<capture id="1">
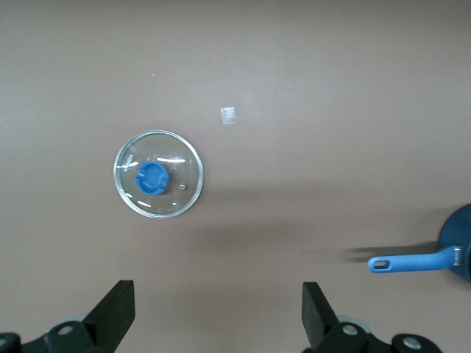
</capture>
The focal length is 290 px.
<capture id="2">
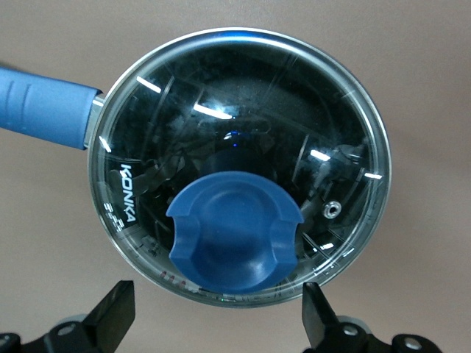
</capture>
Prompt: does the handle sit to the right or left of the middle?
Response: left

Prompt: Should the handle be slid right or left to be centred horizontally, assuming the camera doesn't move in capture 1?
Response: left

